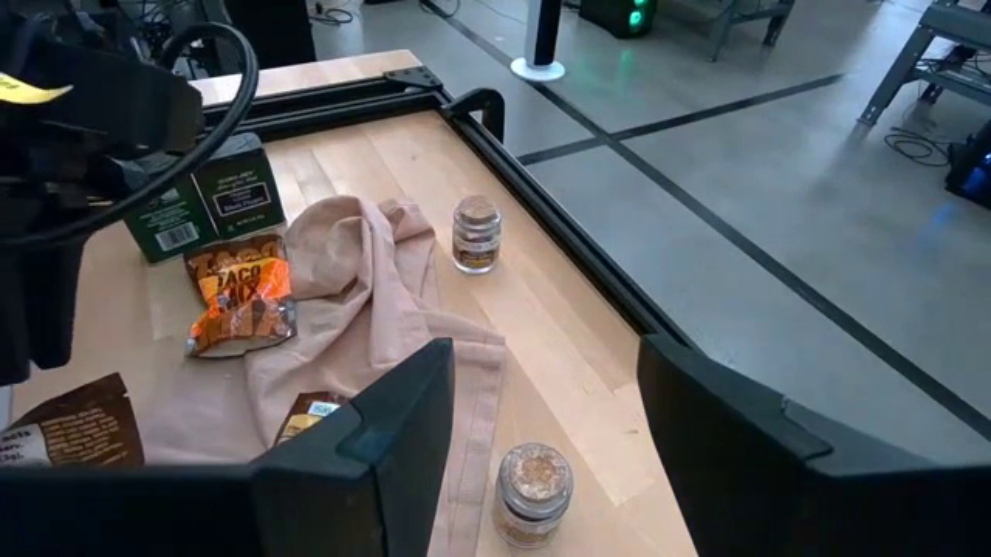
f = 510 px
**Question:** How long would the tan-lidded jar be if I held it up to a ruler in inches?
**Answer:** 2.6 inches

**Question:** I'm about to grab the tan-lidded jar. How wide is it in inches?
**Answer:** 1.6 inches

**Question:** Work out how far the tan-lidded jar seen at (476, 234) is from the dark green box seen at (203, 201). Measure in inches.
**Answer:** 9.1 inches

